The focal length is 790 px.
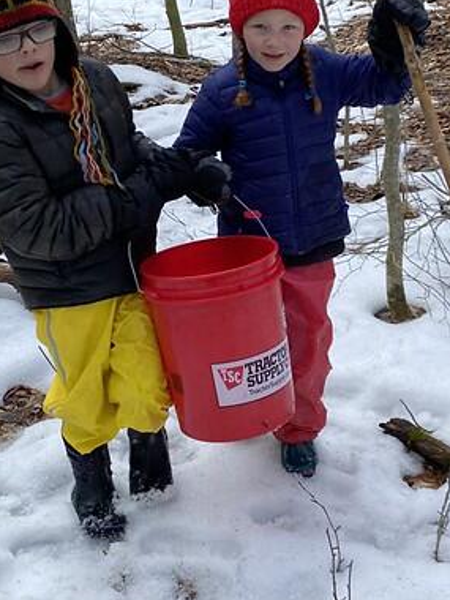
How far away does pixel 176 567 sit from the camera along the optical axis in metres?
2.38

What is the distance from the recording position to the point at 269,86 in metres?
2.37

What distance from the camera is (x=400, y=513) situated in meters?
2.52

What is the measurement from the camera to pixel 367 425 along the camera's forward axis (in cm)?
294

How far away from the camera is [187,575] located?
2.35m

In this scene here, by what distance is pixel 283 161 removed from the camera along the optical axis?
94.6 inches

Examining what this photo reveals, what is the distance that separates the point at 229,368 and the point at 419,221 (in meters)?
2.42

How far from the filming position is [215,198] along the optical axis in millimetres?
2303

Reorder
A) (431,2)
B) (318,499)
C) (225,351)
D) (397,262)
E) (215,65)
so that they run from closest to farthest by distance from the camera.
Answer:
(225,351) < (318,499) < (397,262) < (215,65) < (431,2)

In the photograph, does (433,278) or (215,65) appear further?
(215,65)

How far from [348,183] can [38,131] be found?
3375 mm

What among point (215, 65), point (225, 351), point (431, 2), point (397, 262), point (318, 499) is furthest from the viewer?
point (431, 2)

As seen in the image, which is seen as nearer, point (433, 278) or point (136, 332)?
point (136, 332)

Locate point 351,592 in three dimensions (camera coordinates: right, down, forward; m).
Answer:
(0.36, 0.83, 2.22)

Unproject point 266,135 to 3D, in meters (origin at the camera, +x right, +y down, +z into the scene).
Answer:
(0.13, -0.50, 2.39)

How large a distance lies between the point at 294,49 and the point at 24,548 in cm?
175

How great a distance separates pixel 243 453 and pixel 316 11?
1.51 metres

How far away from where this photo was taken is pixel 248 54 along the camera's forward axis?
2358 millimetres

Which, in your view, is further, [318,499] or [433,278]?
[433,278]

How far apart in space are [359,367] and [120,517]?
48.1 inches

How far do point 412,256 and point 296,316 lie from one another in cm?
168

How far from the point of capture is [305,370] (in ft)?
8.65

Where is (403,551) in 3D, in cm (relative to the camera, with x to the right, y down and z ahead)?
(54, 76, 238)
